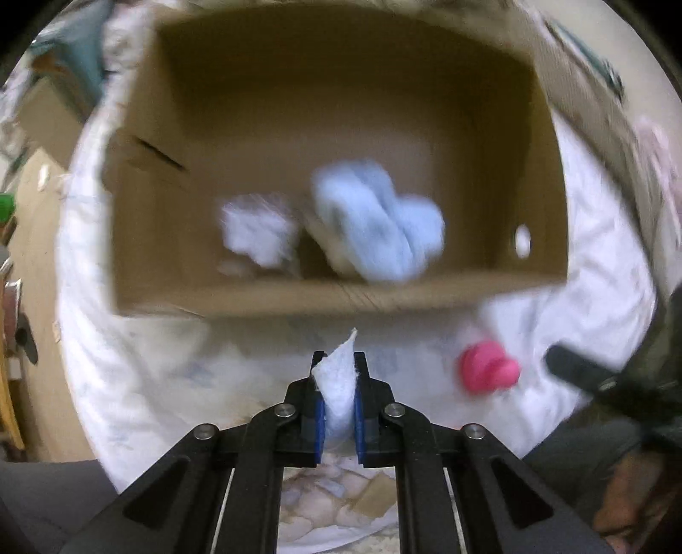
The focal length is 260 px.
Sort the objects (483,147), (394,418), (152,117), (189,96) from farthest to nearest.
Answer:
(483,147)
(189,96)
(152,117)
(394,418)

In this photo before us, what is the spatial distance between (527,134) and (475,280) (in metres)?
0.13

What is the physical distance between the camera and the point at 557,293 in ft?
0.73

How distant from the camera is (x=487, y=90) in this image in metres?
0.16

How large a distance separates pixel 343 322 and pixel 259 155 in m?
0.15

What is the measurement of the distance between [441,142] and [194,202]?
222mm

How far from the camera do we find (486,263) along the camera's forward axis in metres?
0.22

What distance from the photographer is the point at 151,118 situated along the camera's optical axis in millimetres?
107

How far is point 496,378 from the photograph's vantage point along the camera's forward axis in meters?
0.17

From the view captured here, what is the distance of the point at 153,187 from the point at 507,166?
274mm

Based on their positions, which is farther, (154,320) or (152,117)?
(154,320)

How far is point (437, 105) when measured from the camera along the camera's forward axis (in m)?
0.20

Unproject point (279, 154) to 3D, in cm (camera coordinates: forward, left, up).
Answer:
(18.6, 4.6, 10.8)

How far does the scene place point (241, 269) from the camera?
0.617 ft

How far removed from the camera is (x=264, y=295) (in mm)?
130

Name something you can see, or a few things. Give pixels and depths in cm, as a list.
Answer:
- open cardboard box (341,298): 12.1 cm
- white soft cloth (339,392): 9.8 cm

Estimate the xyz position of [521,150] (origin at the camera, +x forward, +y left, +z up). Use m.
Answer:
(0.154, -0.150, 0.114)

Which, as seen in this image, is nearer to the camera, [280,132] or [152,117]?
[152,117]
